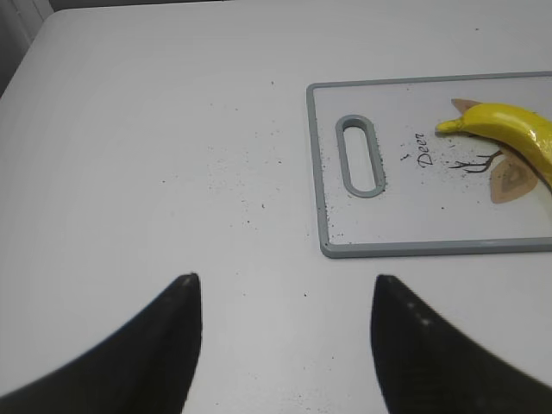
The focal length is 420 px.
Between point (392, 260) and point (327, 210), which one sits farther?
point (327, 210)

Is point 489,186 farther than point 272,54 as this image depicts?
No

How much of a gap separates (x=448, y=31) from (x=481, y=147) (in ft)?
0.682

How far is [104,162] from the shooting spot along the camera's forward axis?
447mm

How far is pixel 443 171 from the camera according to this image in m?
0.414

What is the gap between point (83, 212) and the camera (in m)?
0.410

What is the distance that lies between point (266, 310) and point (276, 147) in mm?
178

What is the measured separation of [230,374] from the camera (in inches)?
12.44

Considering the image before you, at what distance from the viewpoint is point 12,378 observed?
0.321 m

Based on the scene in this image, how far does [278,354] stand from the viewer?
323 mm

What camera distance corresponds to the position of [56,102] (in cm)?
50.8

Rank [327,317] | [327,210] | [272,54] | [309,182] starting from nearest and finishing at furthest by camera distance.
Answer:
1. [327,317]
2. [327,210]
3. [309,182]
4. [272,54]

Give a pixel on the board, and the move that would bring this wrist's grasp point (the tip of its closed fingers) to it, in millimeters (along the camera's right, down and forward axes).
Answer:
(397, 216), offset (105, -12, 265)

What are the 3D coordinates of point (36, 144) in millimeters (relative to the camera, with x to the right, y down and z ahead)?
(-265, -54, 468)

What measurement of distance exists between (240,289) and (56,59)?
1.364ft

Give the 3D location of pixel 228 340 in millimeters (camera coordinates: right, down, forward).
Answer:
(-39, 114, 331)

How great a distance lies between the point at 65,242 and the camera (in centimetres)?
39.0

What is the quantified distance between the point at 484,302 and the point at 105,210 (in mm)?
345
